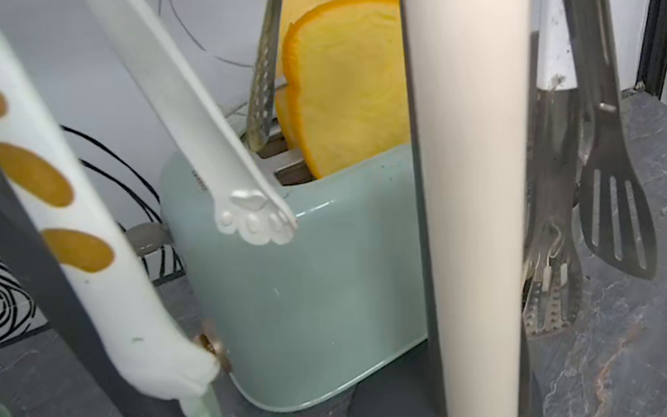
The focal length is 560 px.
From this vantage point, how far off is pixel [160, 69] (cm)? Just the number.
17.2
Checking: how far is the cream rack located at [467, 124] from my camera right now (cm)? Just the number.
8.3
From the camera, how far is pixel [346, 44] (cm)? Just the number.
35.3
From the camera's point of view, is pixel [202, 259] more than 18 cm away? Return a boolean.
true
